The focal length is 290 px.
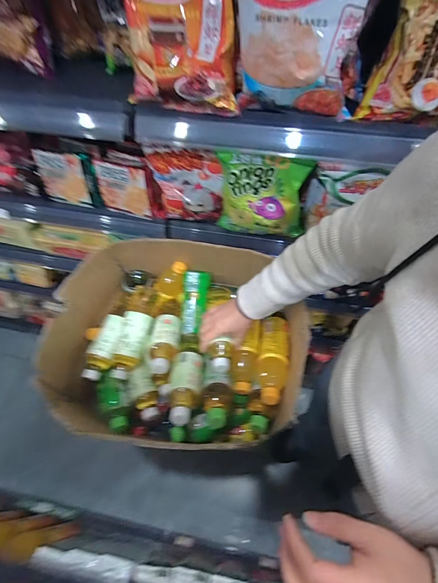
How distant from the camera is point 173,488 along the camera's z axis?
109.5 cm

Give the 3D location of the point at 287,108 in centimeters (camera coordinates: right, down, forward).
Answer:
(10.2, -26.6, 40.0)

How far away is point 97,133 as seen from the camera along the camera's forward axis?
1.720ft

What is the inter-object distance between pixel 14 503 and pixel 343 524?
4.013 feet

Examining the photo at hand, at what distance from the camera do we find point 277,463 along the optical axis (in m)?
1.148

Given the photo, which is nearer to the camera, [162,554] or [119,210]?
[119,210]

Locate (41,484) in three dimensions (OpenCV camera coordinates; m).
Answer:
(-0.634, 0.695, 1.157)

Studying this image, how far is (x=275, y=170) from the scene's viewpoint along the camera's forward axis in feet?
1.565

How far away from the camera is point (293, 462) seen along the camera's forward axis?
114.3cm

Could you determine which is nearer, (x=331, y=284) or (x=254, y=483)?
(x=331, y=284)

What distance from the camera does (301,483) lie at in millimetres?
1115

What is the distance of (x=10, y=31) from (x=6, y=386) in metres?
1.400

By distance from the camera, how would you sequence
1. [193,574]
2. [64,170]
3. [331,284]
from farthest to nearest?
[193,574] → [64,170] → [331,284]

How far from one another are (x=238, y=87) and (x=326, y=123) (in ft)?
0.542

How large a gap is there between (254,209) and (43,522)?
3.634 ft

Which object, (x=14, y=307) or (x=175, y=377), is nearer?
(x=175, y=377)

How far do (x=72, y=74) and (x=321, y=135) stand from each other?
0.496m

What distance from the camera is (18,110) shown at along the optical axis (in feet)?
1.714

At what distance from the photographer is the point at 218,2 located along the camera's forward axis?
0.362 meters

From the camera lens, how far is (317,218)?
0.555 metres

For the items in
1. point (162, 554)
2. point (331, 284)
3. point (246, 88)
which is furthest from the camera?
point (162, 554)

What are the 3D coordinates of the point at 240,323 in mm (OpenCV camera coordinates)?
(48, 61, 580)

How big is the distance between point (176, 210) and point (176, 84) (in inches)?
9.86
